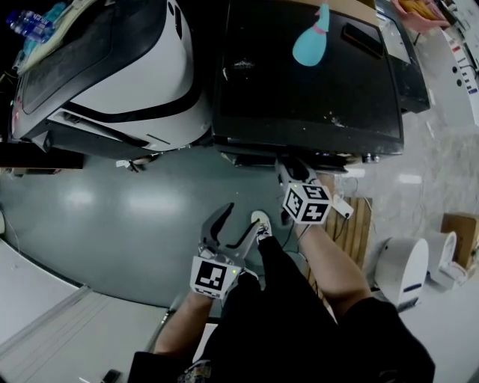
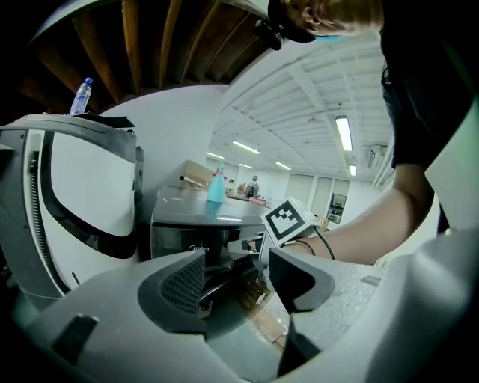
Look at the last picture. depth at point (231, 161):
5.62 m.
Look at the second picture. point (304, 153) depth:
3.67 m.
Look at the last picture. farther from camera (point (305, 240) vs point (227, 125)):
Point (227, 125).
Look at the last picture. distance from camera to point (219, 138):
4.30 m.
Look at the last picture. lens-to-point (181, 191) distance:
0.58 m.
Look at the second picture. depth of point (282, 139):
3.32 m.
